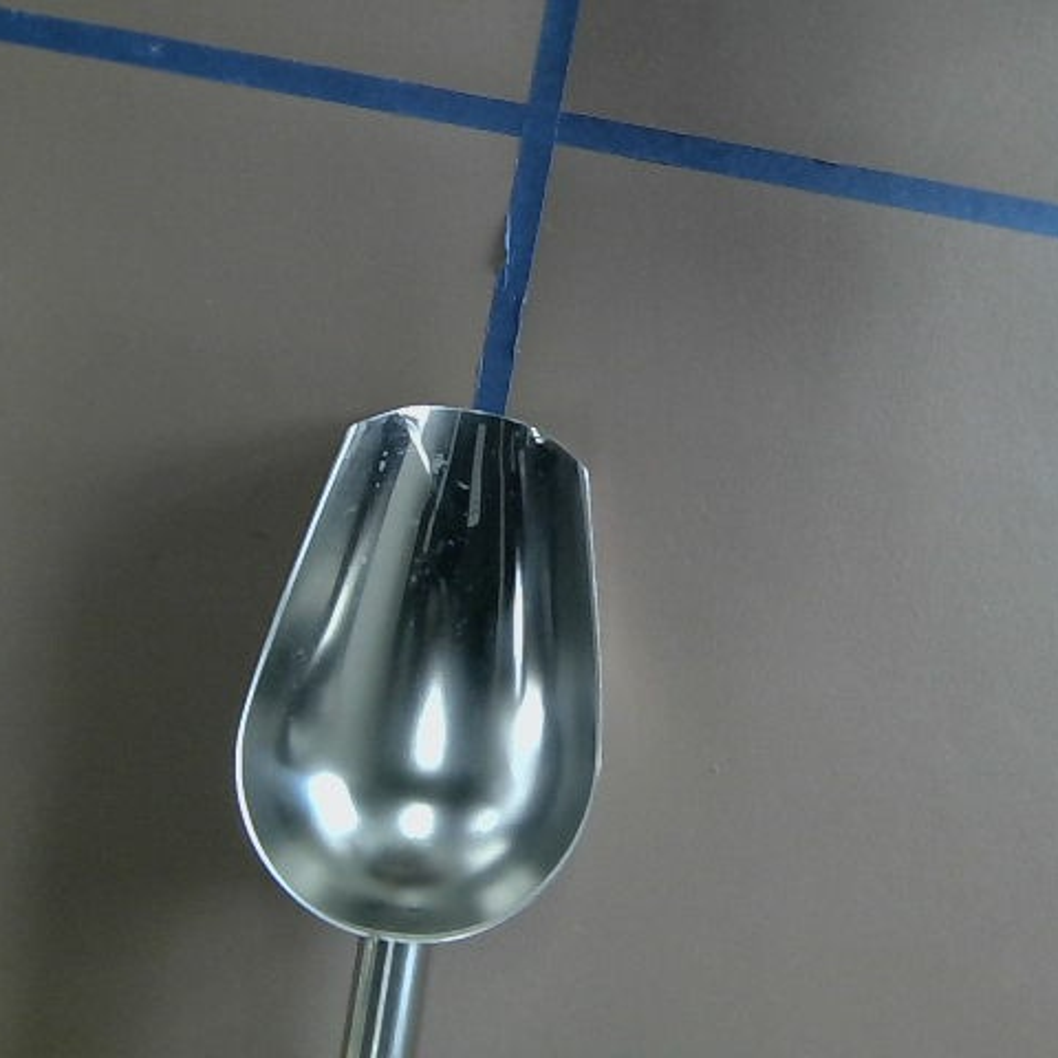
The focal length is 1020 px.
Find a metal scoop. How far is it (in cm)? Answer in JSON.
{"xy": [419, 739], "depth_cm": 28.8}
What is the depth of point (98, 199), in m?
0.310
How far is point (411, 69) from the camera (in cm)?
31.2
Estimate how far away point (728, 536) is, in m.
0.320
